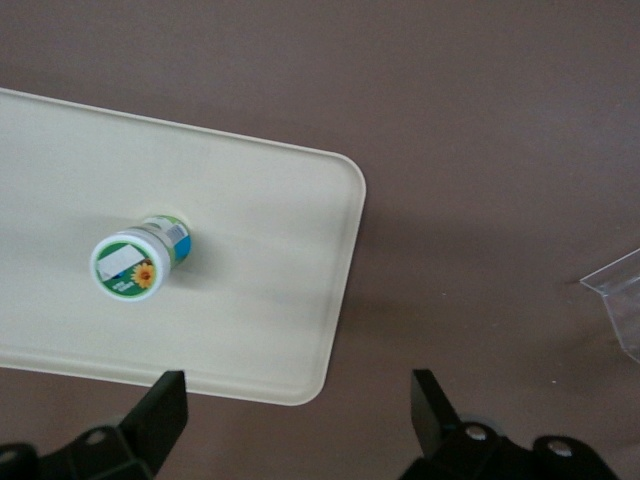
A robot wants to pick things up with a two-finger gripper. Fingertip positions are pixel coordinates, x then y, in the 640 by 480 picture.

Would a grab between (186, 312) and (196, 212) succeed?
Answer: No

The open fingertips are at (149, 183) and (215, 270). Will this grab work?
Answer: No

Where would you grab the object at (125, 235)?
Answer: [[110, 220], [173, 291]]

